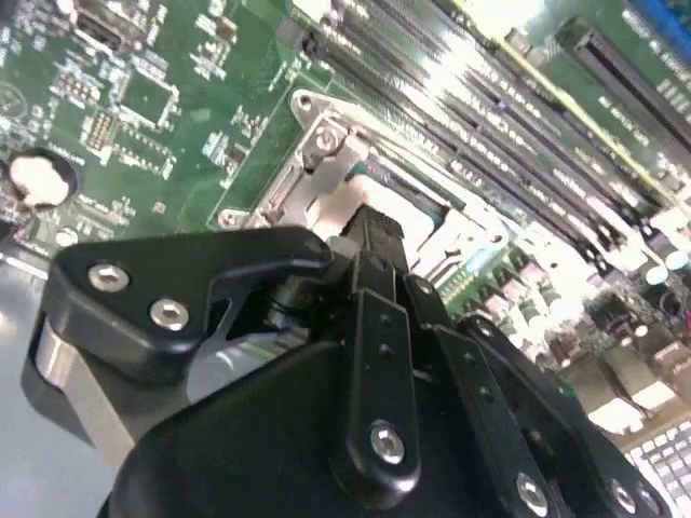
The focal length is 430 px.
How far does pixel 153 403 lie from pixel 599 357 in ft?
0.727

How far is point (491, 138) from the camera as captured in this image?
0.154m

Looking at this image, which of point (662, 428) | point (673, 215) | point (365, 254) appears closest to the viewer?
point (365, 254)

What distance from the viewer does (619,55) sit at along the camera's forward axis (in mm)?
132

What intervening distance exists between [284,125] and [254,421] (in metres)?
0.114

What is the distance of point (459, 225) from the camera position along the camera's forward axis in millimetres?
172

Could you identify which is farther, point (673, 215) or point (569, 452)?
point (673, 215)

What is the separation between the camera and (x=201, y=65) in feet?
0.466

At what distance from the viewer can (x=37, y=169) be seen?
0.511 ft

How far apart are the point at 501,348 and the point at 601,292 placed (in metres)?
0.111

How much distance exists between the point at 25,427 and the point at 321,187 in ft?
0.764

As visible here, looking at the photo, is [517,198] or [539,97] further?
[517,198]

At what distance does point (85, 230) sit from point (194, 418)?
14.8 centimetres

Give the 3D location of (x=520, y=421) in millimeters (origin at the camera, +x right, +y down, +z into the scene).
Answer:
(42, 40, 102)

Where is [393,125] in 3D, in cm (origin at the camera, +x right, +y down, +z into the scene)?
(1.8, -4.6, 15.2)

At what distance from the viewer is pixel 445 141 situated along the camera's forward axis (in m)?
0.155

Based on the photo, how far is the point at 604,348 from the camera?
217mm

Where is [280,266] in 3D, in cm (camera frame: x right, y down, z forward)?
(-1.5, 0.2, 10.2)

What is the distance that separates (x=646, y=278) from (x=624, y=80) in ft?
0.296

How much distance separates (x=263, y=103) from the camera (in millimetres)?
149

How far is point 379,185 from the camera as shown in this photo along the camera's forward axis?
159 mm

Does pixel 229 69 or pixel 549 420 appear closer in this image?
pixel 549 420

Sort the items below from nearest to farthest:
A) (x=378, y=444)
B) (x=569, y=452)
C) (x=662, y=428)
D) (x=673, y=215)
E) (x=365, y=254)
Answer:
(x=378, y=444)
(x=569, y=452)
(x=365, y=254)
(x=673, y=215)
(x=662, y=428)
